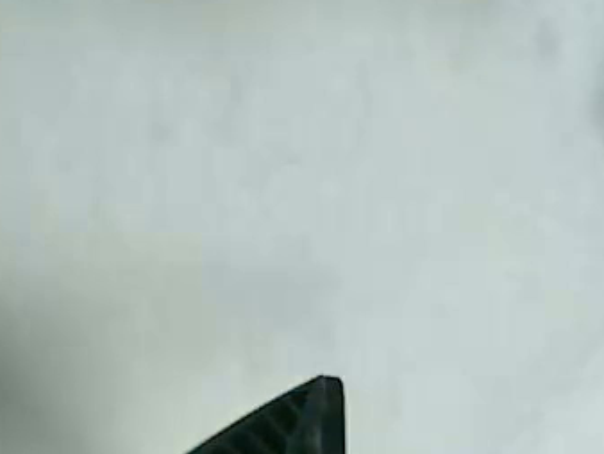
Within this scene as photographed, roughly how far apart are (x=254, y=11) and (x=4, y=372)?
116 mm

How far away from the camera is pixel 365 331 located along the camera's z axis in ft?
0.687

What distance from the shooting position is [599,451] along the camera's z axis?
0.214 meters

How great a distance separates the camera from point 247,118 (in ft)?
0.643

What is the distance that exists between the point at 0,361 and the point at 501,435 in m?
0.136

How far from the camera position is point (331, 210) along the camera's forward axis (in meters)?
0.200

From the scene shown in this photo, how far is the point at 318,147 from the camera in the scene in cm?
19.6

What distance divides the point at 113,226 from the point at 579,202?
0.116 metres

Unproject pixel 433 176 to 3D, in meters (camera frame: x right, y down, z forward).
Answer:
(0.032, -0.012, 0.195)

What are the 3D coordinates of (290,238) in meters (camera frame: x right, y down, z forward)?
(-0.003, 0.003, 0.204)

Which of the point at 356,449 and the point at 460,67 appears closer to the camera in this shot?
the point at 460,67

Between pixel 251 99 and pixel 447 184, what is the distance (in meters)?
0.051

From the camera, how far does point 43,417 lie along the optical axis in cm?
22.6

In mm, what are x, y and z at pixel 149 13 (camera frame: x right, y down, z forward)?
(-34, -48, 192)

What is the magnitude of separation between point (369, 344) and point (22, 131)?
9.9cm

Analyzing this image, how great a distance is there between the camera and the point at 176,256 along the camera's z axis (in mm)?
208

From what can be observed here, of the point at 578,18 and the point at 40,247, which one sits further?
the point at 40,247

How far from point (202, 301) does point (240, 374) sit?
2.3 cm

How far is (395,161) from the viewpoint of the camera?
0.195 m

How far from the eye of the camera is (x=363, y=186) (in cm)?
19.8
